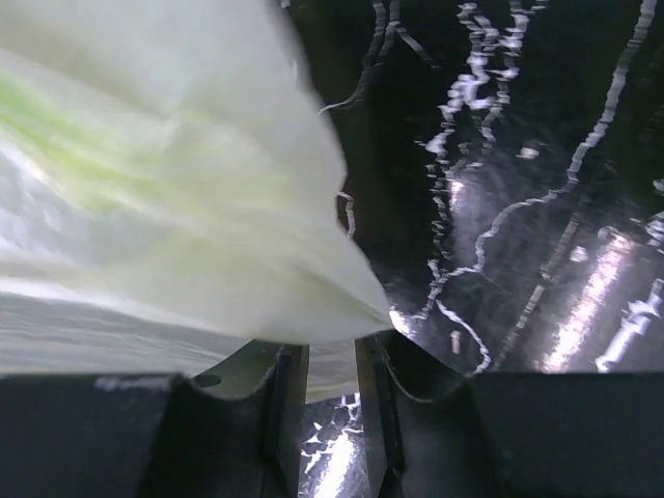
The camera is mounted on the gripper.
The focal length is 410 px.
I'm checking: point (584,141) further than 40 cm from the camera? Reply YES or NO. NO
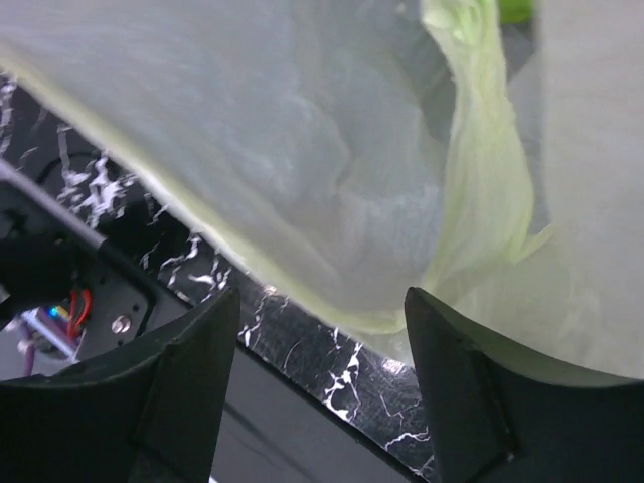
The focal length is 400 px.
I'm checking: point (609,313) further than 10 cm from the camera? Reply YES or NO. YES
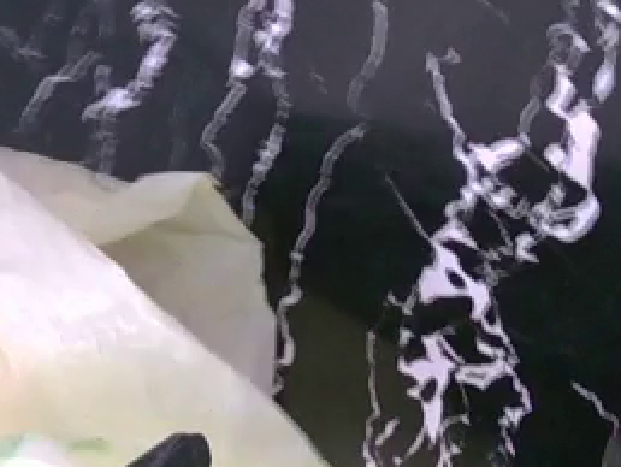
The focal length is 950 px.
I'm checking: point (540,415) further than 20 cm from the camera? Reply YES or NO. YES
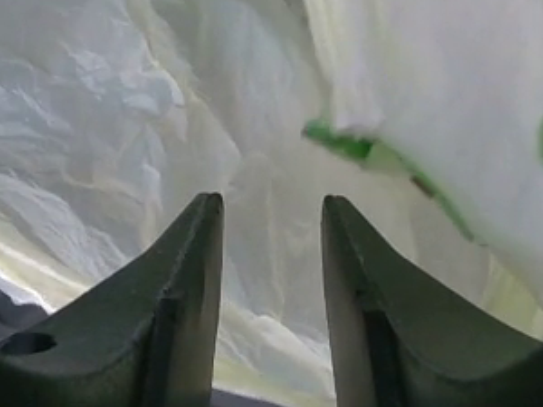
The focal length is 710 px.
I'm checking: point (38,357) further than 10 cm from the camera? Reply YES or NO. NO
